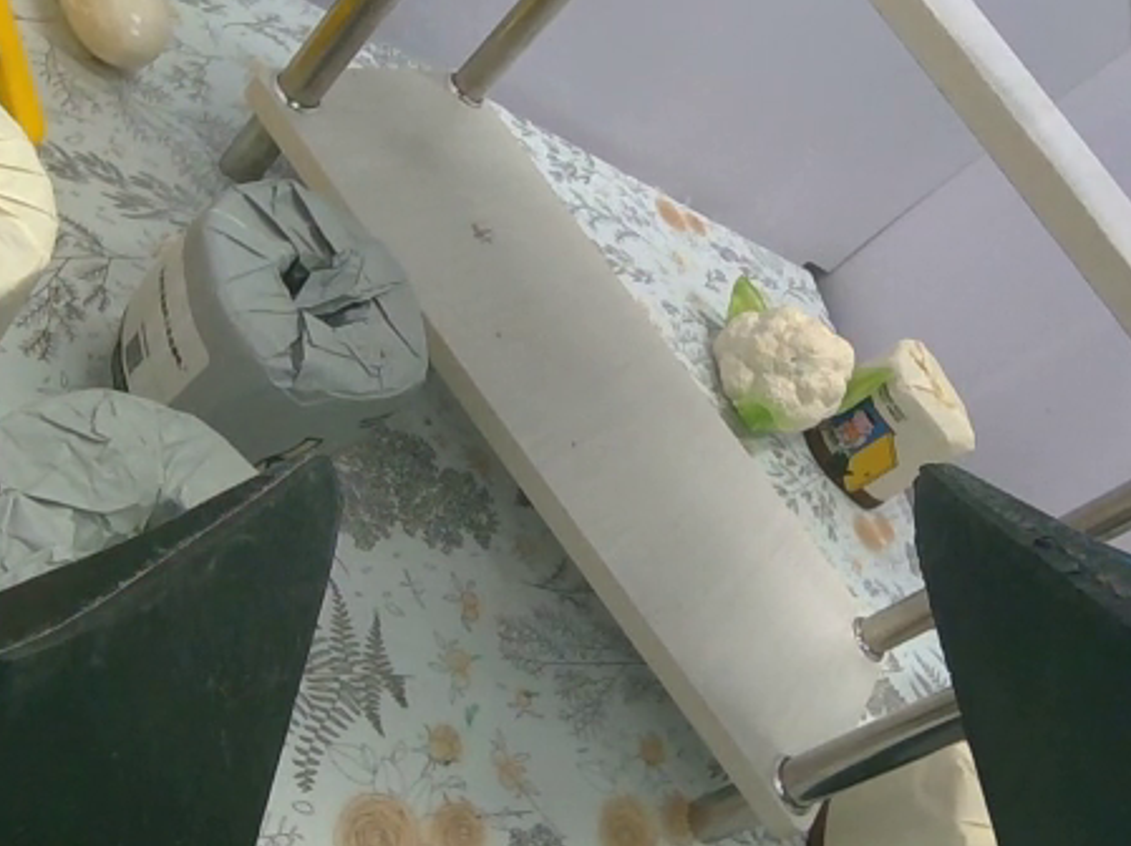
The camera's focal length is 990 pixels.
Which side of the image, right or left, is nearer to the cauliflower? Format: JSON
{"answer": "right"}

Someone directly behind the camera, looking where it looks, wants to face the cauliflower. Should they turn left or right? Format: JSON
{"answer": "right"}

